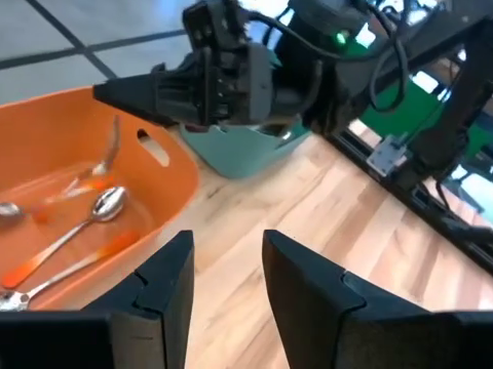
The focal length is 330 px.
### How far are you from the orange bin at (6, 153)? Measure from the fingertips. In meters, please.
About 0.331 meters.

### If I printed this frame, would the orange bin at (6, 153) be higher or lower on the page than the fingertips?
Higher.

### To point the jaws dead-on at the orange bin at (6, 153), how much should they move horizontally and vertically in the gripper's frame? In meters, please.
Left: 0.217 meters; down: 0.031 meters.

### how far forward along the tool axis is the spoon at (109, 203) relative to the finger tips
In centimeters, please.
About 28.5 centimeters.

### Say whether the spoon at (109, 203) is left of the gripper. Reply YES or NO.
YES.

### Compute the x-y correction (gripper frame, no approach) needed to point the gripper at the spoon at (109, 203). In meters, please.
Left: 0.122 meters; down: 0.104 meters.

